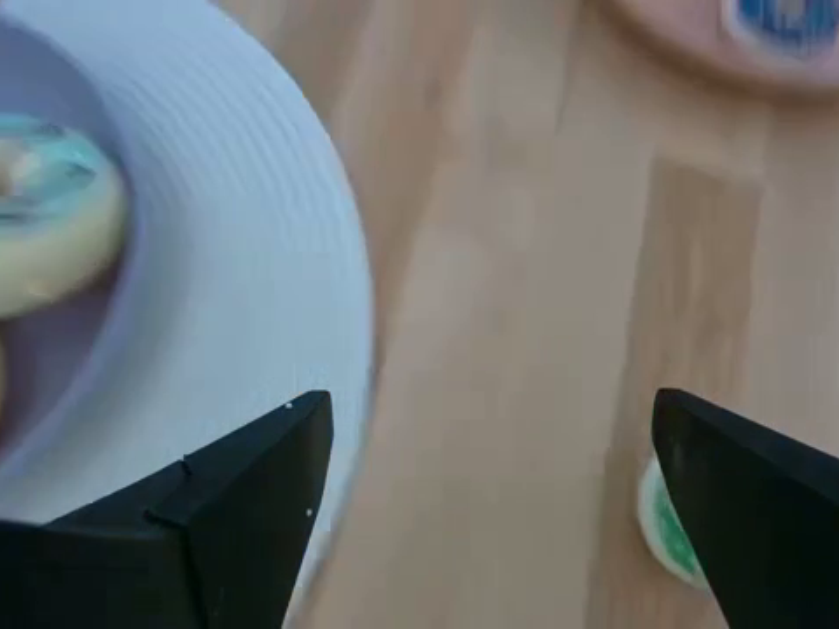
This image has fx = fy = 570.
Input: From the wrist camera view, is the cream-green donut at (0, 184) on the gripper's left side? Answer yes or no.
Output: yes
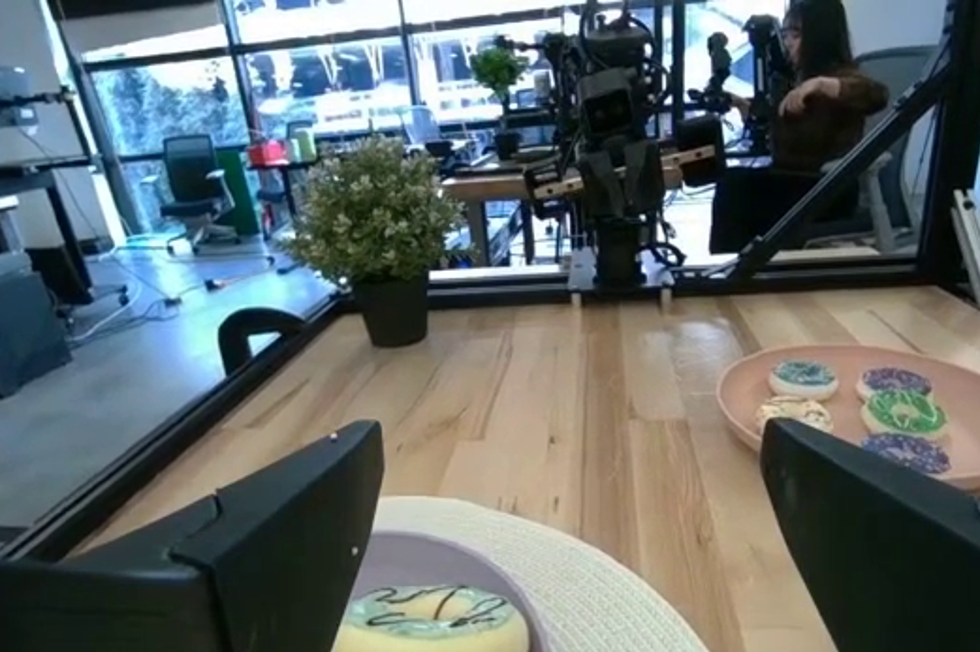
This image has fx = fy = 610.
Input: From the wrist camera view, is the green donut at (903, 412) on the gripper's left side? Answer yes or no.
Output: no
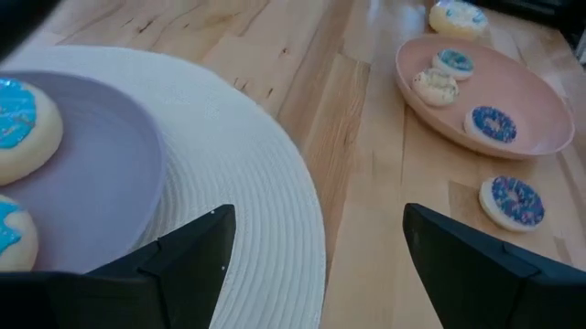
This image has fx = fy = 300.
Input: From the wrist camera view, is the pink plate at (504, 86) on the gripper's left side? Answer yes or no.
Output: no
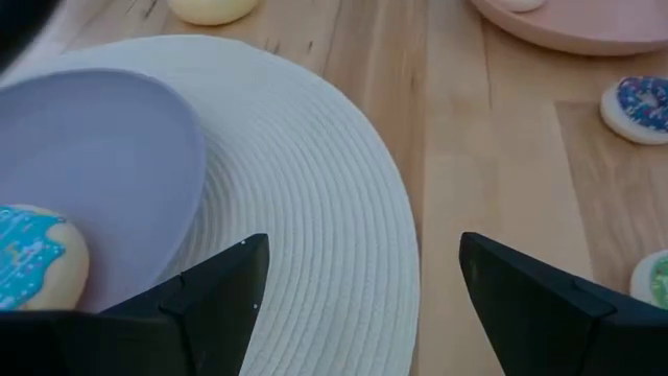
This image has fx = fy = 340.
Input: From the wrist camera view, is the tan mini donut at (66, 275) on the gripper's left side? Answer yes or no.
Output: yes
